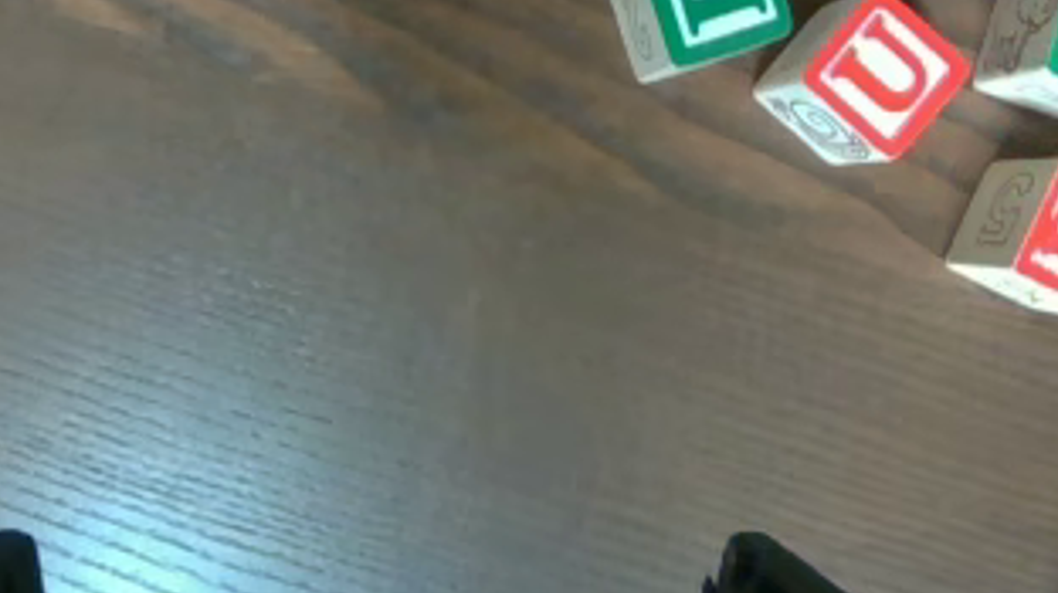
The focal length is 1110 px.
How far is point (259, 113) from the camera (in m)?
0.278
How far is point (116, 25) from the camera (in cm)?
27.7
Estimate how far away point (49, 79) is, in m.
0.276
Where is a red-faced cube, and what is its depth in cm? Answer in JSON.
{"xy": [869, 72], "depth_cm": 25.3}
